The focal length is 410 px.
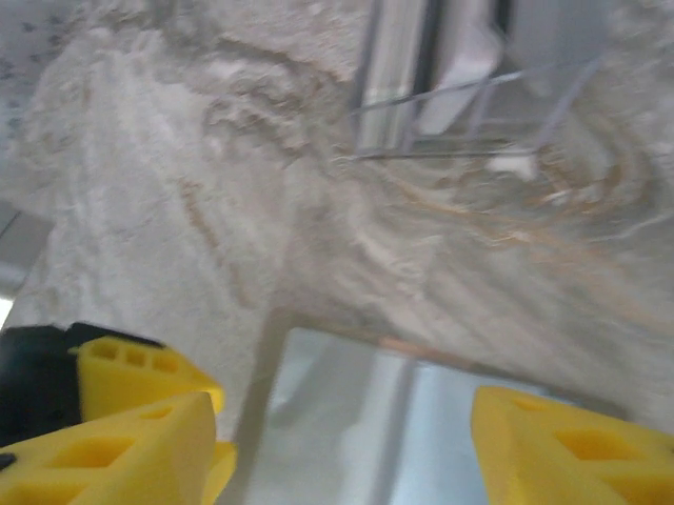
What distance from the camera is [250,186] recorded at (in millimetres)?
270

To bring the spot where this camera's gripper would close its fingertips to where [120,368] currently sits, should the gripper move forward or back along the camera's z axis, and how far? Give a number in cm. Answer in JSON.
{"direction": "forward", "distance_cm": 6.9}

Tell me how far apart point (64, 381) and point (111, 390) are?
0.055 feet

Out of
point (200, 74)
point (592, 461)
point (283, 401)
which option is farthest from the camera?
point (200, 74)

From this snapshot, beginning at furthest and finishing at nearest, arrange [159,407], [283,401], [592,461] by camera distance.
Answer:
1. [283,401]
2. [159,407]
3. [592,461]

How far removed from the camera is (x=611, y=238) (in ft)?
0.549

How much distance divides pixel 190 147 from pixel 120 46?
179 millimetres

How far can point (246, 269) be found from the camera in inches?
10.05

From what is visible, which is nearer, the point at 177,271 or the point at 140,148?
the point at 177,271

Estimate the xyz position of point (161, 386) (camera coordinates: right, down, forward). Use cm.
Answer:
(-7.4, 5.6, 17.1)

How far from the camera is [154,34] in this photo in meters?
0.371

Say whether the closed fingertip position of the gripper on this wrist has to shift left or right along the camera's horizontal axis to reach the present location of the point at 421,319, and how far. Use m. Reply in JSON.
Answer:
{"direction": "right", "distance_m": 0.039}

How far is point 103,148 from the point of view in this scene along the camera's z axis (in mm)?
368

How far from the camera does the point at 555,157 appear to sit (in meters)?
0.184

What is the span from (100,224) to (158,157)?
0.079m

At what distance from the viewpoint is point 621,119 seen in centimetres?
17.5

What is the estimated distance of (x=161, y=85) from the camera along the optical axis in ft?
1.136

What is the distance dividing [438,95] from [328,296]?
11.5 centimetres

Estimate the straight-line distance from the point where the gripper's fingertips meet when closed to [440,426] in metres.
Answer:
0.104

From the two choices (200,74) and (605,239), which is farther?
(200,74)

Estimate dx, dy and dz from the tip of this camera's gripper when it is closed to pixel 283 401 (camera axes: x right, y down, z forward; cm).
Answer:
(-3.0, 4.3, 12.4)

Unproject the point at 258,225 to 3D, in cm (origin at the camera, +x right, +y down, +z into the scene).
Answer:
(-5.0, -1.7, 25.9)

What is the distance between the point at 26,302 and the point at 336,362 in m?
0.325

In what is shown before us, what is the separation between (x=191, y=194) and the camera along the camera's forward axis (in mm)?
297

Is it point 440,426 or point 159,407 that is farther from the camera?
point 440,426

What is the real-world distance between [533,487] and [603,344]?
11.9 cm

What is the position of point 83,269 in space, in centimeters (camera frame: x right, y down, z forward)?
(-21.2, 1.4, 34.0)
